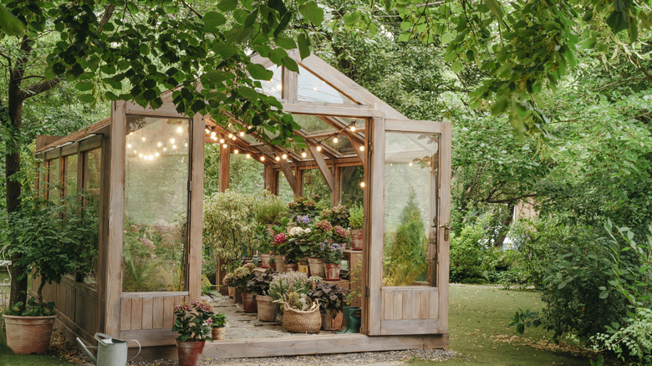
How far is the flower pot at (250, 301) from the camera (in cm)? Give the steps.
Opposite edges: (248, 292), (248, 312)
Real size ~ 28.3 cm
Apparent size = 312 - 292 = 20 px
Focal length ~ 610 px
Depth = focal length * real size / apparent size = 610 * 28.3 / 20 = 863.1 cm
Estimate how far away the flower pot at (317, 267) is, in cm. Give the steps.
Opposite edges: (316, 257), (316, 276)
Real size ~ 24.0 cm
Apparent size = 276 - 257 = 19 px
Depth = focal length * real size / apparent size = 610 * 24.0 / 19 = 770.5 cm
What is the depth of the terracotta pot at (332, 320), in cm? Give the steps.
Opposite edges: (321, 320), (343, 320)
Real size ~ 26.3 cm
Apparent size = 343 - 321 = 22 px
Depth = focal length * real size / apparent size = 610 * 26.3 / 22 = 729.2 cm
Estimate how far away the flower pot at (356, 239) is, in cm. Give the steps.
Opposite edges: (356, 229), (356, 250)
Real size ~ 28.2 cm
Apparent size = 250 - 229 = 21 px
Depth = focal length * real size / apparent size = 610 * 28.2 / 21 = 819.1 cm
